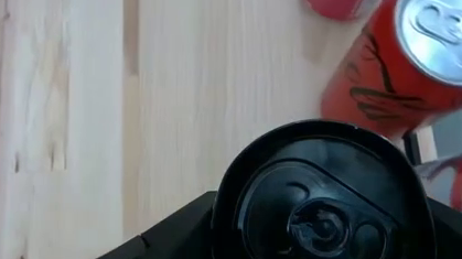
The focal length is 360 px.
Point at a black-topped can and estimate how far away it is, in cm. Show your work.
Position in the image: (324, 243)
Opposite edges: (213, 233), (432, 230)
Size in the image = sqrt((432 - 213)^2 + (233 - 230)^2) = 219 px
Real size ≈ 5.4 cm
Depth = focal length * real size / size in the image = 360 * 5.4 / 219 = 8.9 cm
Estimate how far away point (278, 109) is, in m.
0.270
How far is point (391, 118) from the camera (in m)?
0.190
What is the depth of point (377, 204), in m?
0.089
